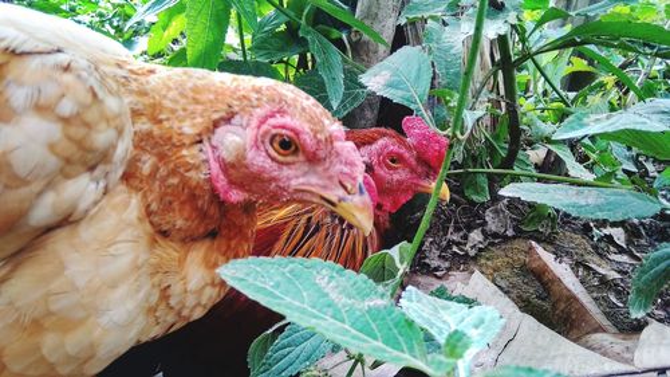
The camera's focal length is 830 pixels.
The object referred to as the large green leaf near (334,306) is roughly 92 mm long.
Comparing the twig near (540,177) with the large green leaf near (334,306), the nearer to the camera is the large green leaf.
Judging by eye, the bird near (304,240) is 637 mm from the camera.
The width across the twig near (540,177) works out to 4 mm.
The distance of the large green leaf near (334,306) from the bird near (304,240) is about 321 mm.
